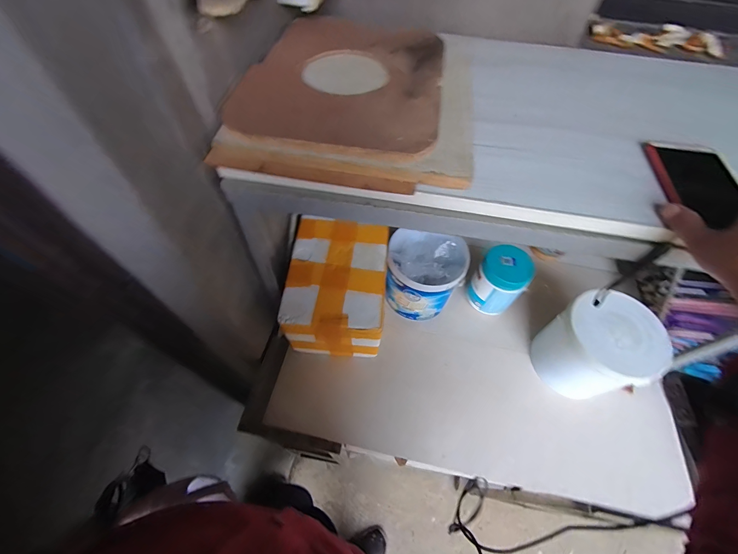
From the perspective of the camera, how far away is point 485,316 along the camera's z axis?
0.698 metres

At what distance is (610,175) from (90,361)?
1307 millimetres

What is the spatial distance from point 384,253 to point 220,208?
30.0 cm

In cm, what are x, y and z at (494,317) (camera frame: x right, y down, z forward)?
(27.1, 8.8, 69.9)

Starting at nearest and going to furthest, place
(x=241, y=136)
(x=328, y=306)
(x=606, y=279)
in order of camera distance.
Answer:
(x=241, y=136), (x=328, y=306), (x=606, y=279)

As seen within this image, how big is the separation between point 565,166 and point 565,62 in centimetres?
25.9

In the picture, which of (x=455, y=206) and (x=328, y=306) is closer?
(x=455, y=206)

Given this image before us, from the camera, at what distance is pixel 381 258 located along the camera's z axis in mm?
601

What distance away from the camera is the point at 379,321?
53.9cm

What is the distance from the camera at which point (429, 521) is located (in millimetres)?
1023

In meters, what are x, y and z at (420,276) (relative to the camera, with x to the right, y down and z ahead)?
(0.095, -0.001, 0.601)

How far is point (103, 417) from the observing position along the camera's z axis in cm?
93.1

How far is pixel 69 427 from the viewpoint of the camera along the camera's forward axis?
91.9 centimetres

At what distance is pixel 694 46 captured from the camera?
549 millimetres

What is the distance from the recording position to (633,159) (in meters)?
0.385

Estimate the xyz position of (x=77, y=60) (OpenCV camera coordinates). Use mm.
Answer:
(-196, -146, 217)

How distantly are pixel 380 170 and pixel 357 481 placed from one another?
3.505 ft

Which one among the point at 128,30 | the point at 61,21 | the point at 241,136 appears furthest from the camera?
the point at 241,136

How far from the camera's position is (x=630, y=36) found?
1.815 feet

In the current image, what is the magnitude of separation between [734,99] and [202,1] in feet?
2.159

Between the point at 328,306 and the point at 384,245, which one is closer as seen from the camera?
the point at 328,306

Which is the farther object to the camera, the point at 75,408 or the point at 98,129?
the point at 75,408

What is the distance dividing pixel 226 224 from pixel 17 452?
100.0 cm
